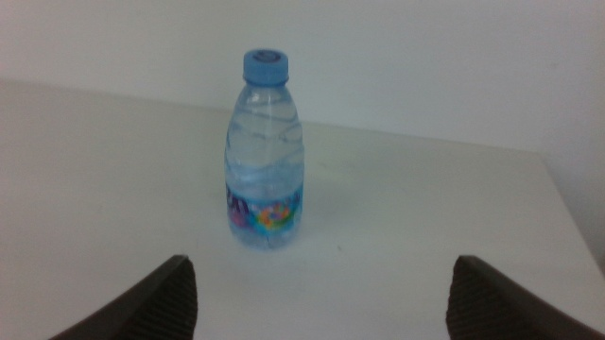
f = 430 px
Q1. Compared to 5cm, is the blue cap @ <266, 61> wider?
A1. No.

